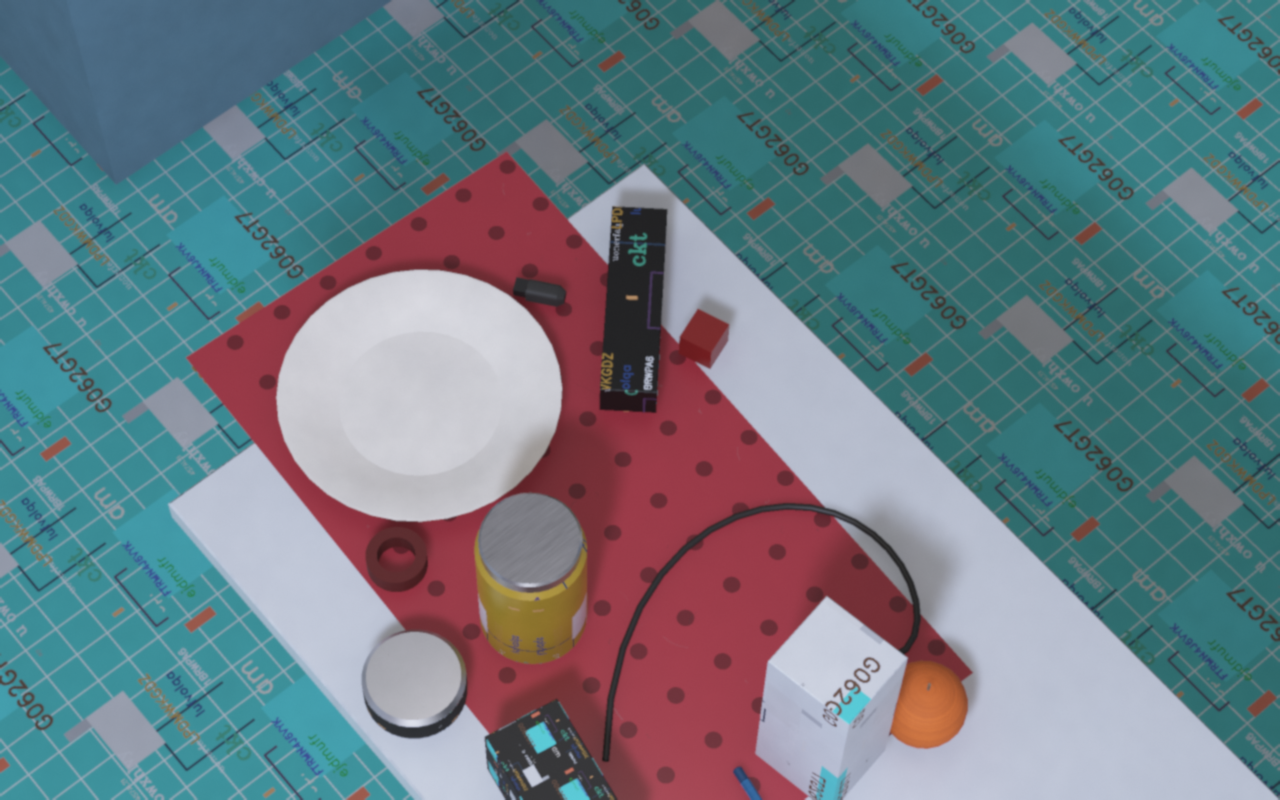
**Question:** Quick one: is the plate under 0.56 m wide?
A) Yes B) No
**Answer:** A) Yes

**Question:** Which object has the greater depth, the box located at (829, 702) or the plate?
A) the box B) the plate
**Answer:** B) the plate

